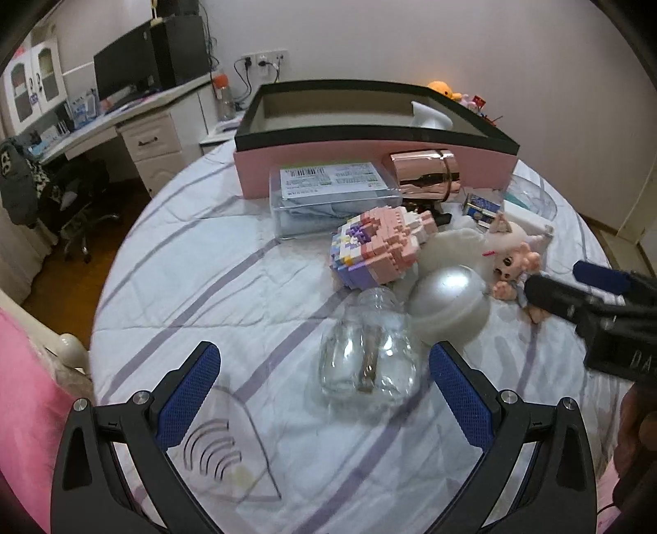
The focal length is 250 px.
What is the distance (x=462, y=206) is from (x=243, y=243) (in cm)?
19.1

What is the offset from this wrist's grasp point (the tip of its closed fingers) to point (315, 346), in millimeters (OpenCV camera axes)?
(-3, 4, -4)

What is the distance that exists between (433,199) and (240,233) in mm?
150

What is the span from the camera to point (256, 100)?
0.890 feet

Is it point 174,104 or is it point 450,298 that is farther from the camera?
point 174,104

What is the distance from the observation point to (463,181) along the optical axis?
21.5cm

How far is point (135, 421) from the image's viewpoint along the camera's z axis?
0.049m

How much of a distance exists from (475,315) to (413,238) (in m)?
0.050

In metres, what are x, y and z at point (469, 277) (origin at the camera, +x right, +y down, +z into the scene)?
(0.069, 0.004, 0.104)

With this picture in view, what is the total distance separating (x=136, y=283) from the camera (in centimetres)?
14.9

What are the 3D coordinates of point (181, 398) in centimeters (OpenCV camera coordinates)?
(-4.9, 4.5, 7.0)

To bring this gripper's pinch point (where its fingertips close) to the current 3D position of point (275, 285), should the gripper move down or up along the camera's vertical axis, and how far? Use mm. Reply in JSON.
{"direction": "up", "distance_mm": 26}

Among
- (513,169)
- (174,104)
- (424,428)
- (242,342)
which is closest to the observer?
(424,428)

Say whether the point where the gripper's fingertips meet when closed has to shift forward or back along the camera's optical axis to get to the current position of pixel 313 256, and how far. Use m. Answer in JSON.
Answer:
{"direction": "forward", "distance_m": 0.034}

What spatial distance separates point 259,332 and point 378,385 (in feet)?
0.222

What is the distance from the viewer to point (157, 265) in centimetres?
16.0

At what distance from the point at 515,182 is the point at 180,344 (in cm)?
37.2

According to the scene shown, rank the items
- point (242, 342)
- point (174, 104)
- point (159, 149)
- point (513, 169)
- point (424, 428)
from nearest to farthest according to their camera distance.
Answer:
point (424, 428) → point (242, 342) → point (513, 169) → point (174, 104) → point (159, 149)

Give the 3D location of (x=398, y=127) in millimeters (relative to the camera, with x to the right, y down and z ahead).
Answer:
(61, -113, 172)

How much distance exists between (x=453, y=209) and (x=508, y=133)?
155.1 cm

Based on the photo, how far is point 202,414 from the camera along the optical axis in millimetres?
101

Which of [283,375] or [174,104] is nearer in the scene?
[283,375]

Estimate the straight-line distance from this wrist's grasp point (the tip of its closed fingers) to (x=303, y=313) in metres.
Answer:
0.017

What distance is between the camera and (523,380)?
4.12 inches

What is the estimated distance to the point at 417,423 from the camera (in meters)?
0.099

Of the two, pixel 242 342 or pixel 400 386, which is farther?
pixel 242 342

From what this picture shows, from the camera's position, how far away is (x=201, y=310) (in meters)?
0.138
